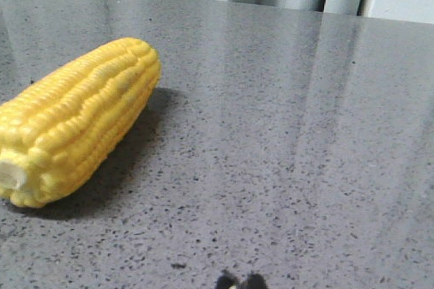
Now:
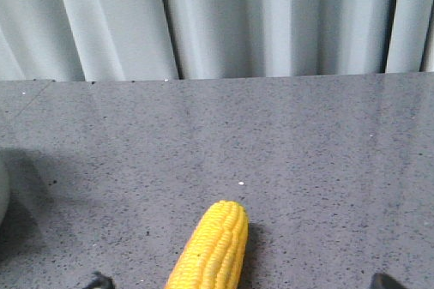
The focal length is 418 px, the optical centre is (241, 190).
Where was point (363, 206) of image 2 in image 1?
[292, 89]
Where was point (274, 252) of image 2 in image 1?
[188, 111]
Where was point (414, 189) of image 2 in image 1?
[346, 83]
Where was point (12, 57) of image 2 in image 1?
out of view
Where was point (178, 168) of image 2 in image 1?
[85, 41]
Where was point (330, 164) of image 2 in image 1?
[261, 59]
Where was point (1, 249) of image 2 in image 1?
out of view
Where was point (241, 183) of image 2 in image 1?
hidden
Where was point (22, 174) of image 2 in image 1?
out of view
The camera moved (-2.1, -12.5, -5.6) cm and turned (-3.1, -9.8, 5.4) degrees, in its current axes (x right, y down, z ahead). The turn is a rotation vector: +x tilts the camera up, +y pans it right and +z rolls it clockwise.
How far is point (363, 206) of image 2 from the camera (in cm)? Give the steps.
Match in image 1: (292, 89)
Lens distortion: small
Without the rotation = (292, 89) rotated by (3.1, 9.8, -5.4) degrees = (357, 53)
Parallax in y = 53 - 206 = -153 px
Pixels from centre = 53 - 190 = -137 px
Depth = (focal length * move down - pixels from centre * move ahead) / parallax = (418 * (-12.5) - (-137) * (-5.6)) / (-153) = (-5225 - 767.2) / (-153) = -5992.2 / (-153) = 39.2 cm
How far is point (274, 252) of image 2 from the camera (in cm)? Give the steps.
Match in image 1: (188, 111)
Lens distortion: small
Without the rotation = (188, 111) rotated by (3.1, 9.8, -5.4) degrees = (251, 90)
Parallax in y = 90 - 252 = -162 px
Pixels from centre = 90 - 190 = -100 px
Depth = (focal length * move down - pixels from centre * move ahead) / parallax = (418 * (-12.5) - (-100) * (-5.6)) / (-162) = (-5225 - 560) / (-162) = -5785 / (-162) = 35.7 cm
